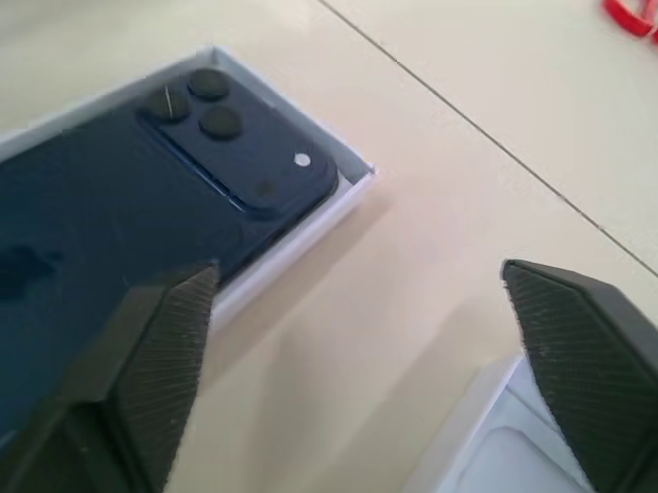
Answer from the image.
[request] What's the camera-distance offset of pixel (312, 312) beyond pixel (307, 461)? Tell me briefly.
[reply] 2.4 centimeters.
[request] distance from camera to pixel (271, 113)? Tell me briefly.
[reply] Somewhere near 16.9 centimeters.
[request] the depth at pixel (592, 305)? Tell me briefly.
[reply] 7.1 centimeters.
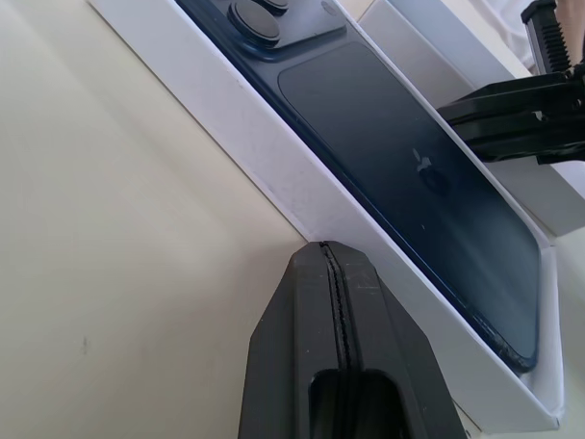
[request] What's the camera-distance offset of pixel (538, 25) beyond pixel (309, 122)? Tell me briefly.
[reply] 8.8 centimeters.
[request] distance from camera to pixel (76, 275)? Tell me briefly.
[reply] Somewhere near 7.6 centimeters.
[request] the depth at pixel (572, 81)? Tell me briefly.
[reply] 15.1 centimeters.
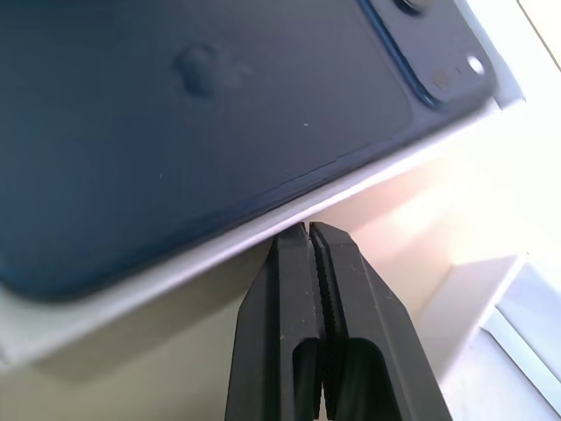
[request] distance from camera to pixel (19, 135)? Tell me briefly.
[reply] Somewhere near 6.8 centimeters.
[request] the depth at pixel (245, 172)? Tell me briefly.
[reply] 7.8 centimeters.
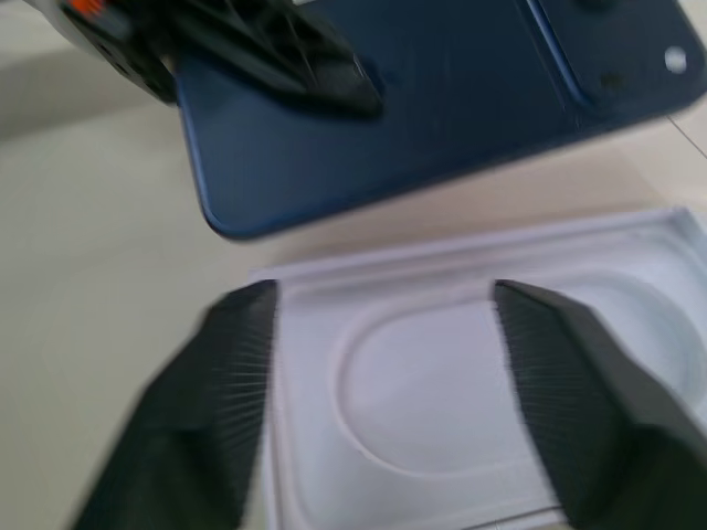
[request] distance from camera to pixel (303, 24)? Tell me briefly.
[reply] Somewhere near 13.0 centimeters.
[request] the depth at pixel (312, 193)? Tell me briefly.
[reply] 13.0 centimeters.
